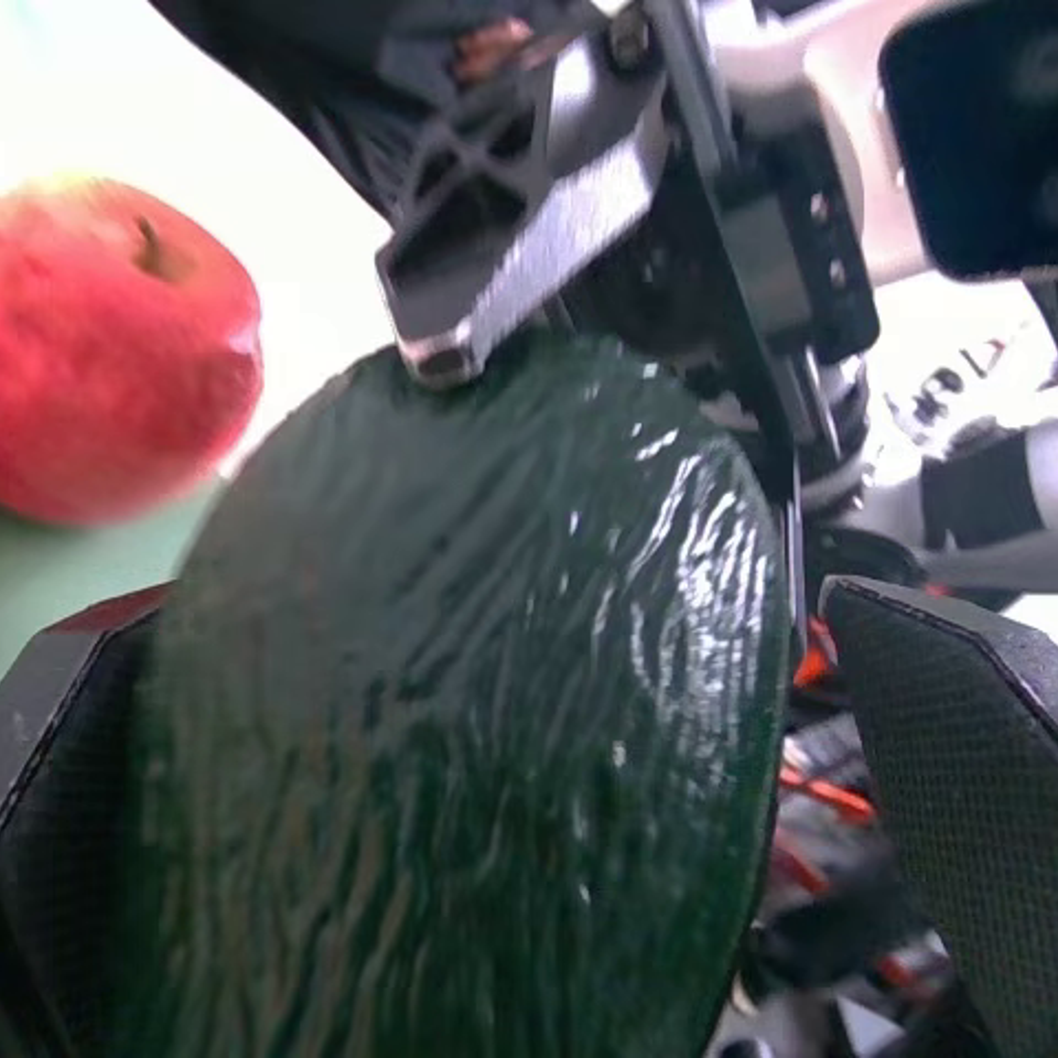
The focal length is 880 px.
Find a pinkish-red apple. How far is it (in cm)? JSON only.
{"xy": [80, 353], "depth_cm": 16.6}
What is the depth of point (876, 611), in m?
0.085
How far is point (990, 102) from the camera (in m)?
0.105
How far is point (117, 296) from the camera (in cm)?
16.9
